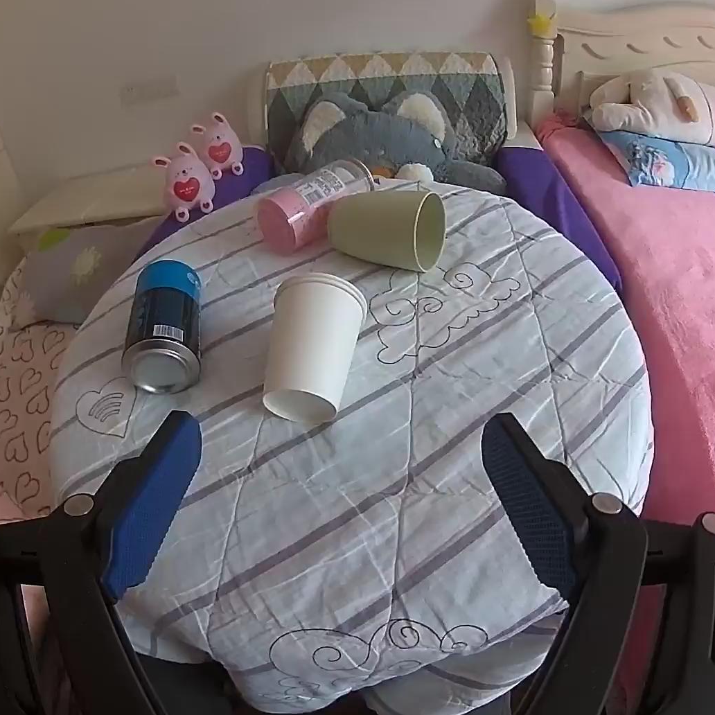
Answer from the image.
If a depth map placed the grey plush at the distance where the green cup seen at column 399, row 228 really is, would the mapped distance for the grey plush be too high or too low?
Answer:
too low
Making a collage where they overlap and the real depth order is kept, which of the green cup seen at column 399, row 228 or the grey plush goes behind?
Answer:
the grey plush
